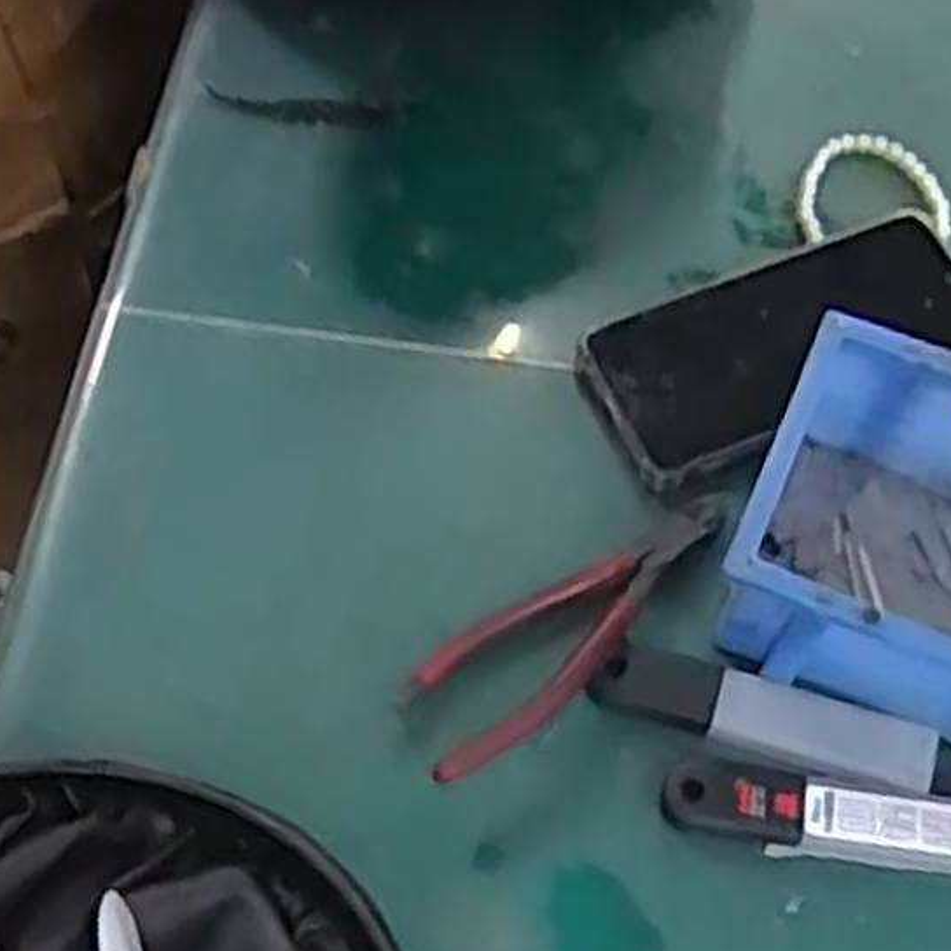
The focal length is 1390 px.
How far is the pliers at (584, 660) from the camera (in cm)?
51.2
